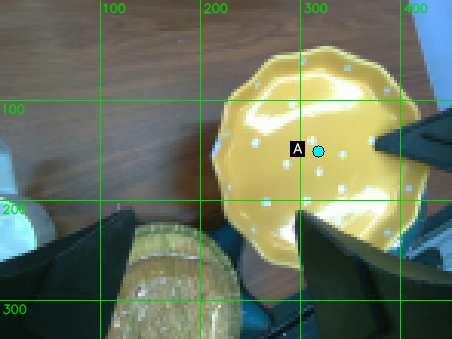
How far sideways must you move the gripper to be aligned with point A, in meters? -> Right 0.088m
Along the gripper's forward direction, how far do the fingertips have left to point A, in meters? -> Approximately 0.099m
